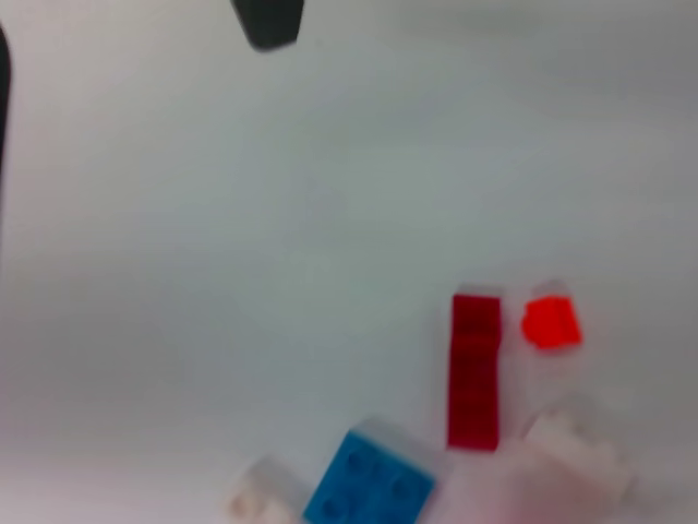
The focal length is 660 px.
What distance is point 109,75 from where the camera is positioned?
0.246m

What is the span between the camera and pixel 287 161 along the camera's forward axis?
0.765 feet

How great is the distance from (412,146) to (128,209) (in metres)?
0.103

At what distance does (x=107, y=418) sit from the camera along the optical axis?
0.720 feet

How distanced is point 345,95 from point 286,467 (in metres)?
0.129

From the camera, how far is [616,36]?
0.232 meters

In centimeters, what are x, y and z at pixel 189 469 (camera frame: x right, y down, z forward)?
(-5.4, 6.6, 21.4)

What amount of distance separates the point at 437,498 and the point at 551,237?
9.2 centimetres

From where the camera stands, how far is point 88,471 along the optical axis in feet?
0.710

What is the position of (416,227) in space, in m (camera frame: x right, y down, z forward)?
(0.020, -0.013, 0.224)

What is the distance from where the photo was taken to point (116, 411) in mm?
220

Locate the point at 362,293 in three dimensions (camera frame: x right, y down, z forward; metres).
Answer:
(0.002, 0.009, 0.221)

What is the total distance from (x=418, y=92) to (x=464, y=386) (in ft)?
0.341

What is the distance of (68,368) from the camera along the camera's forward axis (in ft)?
0.735

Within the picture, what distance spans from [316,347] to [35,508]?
0.104 metres

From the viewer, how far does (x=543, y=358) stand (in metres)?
0.212

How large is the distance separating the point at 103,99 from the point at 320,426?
14.2cm

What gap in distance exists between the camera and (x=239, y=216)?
23.1 cm
